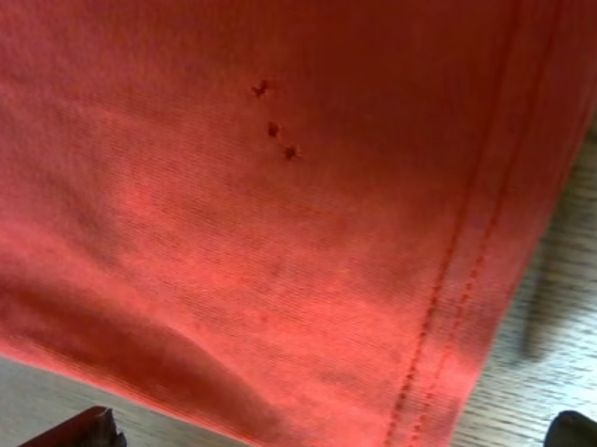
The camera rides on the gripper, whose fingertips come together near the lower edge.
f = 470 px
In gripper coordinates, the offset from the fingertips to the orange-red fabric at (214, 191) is 3 cm left, 4 cm up and 3 cm forward.
